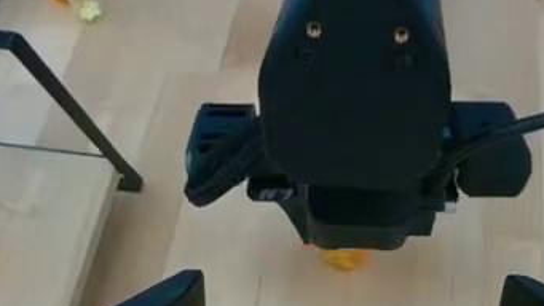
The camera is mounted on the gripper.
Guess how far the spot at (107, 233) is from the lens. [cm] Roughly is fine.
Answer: about 41 cm
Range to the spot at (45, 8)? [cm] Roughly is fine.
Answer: about 54 cm
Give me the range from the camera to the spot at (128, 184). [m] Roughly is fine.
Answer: about 0.42 m
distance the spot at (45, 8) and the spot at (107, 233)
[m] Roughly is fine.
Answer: about 0.26 m
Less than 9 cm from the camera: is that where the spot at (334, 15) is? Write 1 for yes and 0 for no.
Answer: 0
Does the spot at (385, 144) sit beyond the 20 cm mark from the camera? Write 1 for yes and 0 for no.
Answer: 0
